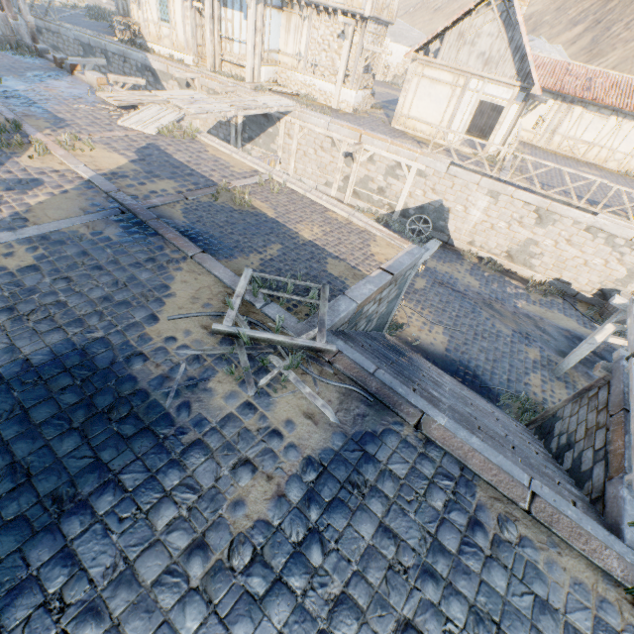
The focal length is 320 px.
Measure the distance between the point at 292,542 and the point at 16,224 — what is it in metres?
6.73

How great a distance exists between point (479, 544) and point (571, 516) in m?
1.29

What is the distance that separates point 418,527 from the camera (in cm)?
328

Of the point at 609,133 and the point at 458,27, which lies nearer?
the point at 458,27

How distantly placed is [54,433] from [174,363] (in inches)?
53.1

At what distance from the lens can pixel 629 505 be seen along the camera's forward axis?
154 inches

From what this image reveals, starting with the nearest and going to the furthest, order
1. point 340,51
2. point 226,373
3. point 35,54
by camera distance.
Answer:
1. point 226,373
2. point 35,54
3. point 340,51

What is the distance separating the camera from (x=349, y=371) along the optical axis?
449cm

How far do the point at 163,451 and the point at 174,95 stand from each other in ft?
46.4

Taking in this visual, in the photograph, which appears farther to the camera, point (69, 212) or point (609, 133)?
point (609, 133)

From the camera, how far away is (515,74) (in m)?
13.9

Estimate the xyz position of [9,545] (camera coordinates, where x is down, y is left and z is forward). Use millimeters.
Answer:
(1874, 2524, 2602)

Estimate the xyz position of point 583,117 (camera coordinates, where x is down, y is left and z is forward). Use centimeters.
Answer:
(-1263, -1690, 2006)

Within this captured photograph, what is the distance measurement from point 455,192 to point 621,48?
55.0 meters

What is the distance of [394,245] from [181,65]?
60.3 ft

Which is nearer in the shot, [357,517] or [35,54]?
[357,517]

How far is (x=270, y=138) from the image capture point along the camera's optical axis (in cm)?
1722

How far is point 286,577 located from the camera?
110 inches

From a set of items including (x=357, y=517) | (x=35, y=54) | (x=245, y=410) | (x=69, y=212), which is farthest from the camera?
(x=35, y=54)

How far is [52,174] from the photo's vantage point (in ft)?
22.7

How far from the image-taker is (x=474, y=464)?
3844mm

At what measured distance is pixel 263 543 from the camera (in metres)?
2.93

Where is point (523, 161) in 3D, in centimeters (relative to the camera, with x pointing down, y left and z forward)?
(-844, -1125, 1727)
